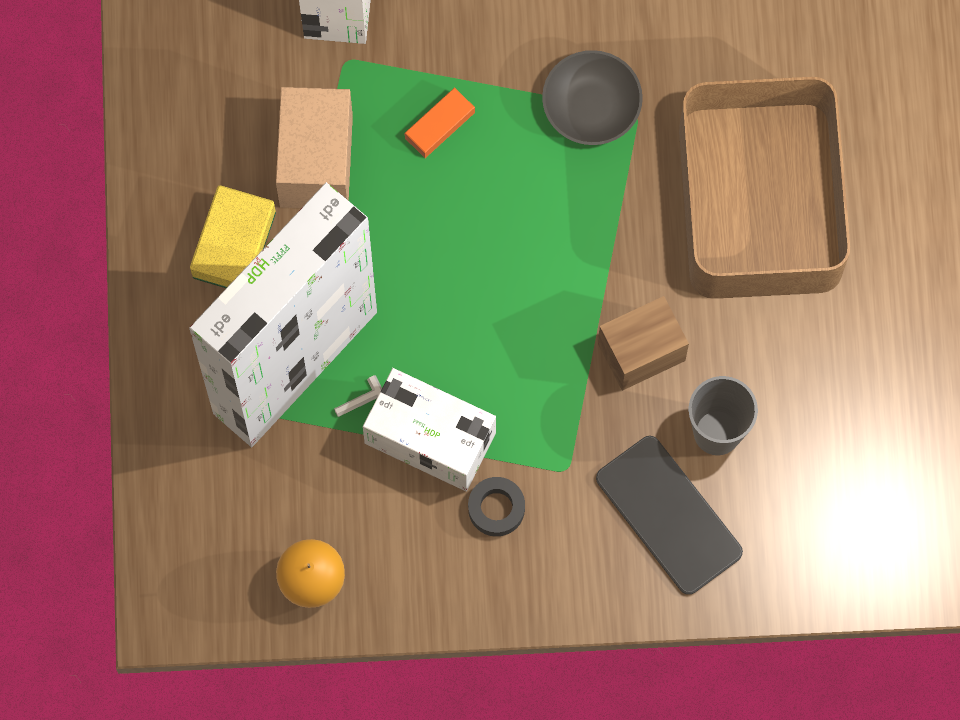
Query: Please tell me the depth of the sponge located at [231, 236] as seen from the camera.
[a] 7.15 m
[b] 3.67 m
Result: b
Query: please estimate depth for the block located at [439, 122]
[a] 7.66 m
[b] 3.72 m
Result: b
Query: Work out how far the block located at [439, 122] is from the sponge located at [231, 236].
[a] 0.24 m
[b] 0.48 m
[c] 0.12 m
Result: a
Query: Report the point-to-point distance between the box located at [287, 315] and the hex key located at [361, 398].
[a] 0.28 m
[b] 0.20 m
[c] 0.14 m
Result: a
